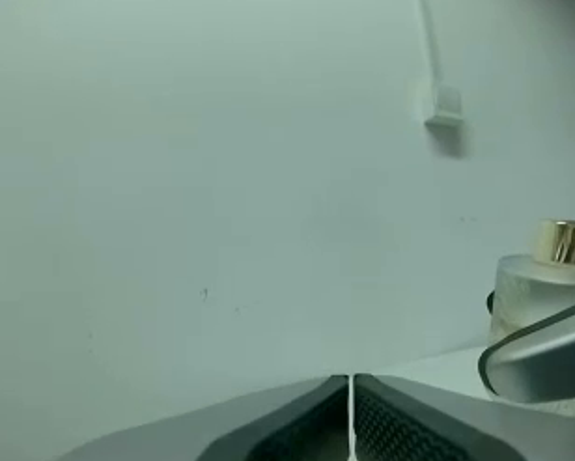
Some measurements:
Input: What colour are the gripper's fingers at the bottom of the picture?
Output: Black or dark grey
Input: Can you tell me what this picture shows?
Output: A dark gripper with textured fingers points towards a plain pale wall, with a small fitting and cable up high and a capped container beside a dark cord on the right.
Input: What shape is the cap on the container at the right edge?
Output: It looks like a short cylinder.
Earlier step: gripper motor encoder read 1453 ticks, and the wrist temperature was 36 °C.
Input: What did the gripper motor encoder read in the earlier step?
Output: The gripper motor encoder read 1453 ticks.
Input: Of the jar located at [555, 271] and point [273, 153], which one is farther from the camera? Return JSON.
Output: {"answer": "point [273, 153]"}
